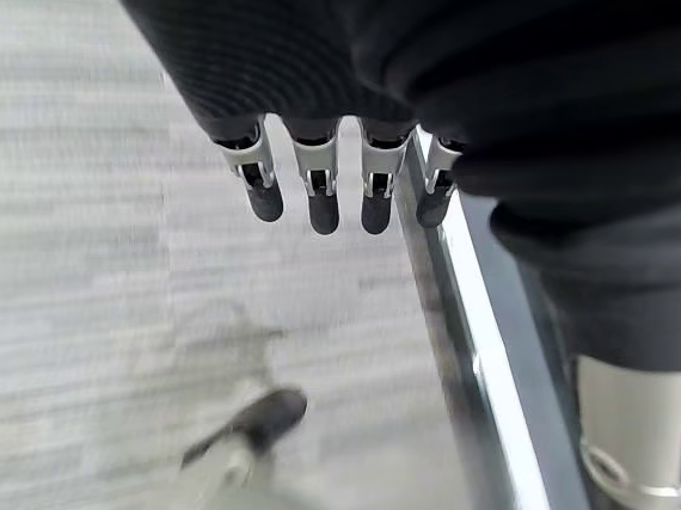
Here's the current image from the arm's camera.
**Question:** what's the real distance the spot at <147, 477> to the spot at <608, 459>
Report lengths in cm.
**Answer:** 52.0 centimetres

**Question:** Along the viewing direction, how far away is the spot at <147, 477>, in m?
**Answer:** 0.441 metres

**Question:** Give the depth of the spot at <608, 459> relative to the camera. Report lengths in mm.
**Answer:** 68 millimetres

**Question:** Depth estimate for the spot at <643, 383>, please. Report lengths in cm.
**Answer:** 5.8 centimetres

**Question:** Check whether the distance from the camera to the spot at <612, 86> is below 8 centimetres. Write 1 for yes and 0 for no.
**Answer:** 1

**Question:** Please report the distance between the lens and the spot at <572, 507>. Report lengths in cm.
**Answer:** 38.1 centimetres

